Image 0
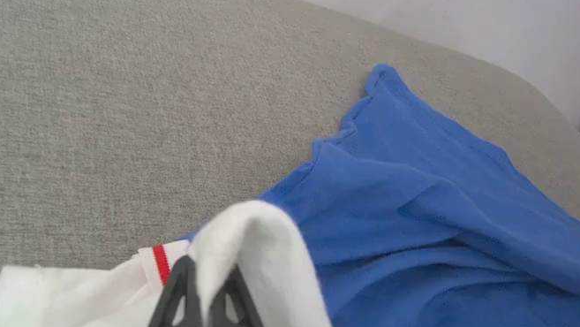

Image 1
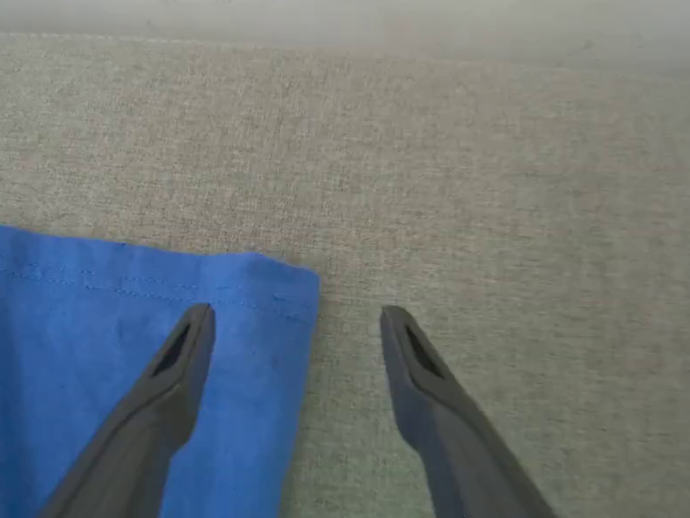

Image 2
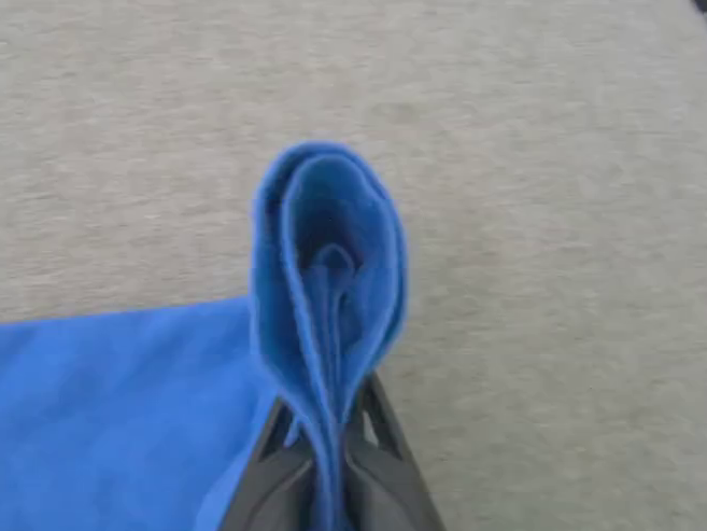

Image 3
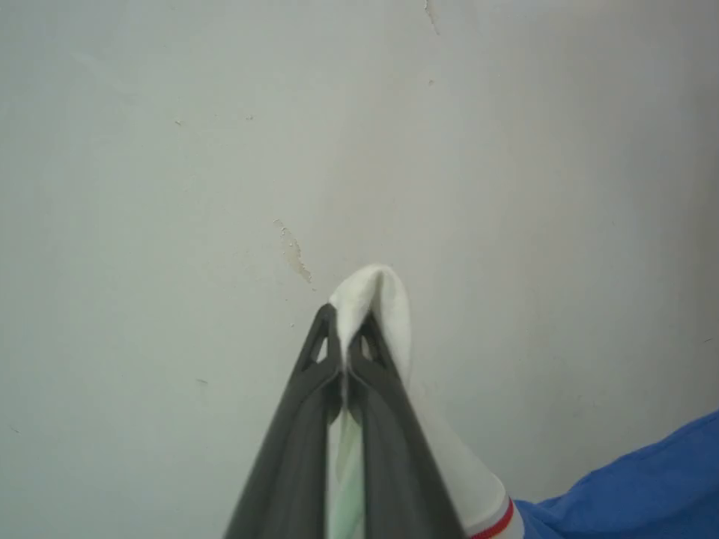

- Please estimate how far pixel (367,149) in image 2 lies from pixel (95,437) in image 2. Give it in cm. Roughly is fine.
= 13
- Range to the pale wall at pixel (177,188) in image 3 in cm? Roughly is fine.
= 44
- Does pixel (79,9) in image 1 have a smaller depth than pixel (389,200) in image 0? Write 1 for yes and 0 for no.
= 0
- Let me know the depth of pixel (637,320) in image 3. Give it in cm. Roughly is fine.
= 59
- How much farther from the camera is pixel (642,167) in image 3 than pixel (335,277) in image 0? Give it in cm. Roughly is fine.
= 40
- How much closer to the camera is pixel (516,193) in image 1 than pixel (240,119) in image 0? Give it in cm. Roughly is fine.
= 6
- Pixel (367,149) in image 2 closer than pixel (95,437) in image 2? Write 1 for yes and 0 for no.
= 0
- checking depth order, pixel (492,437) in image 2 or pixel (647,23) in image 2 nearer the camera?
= pixel (492,437) in image 2
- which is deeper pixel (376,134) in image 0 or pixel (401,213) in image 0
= pixel (376,134) in image 0
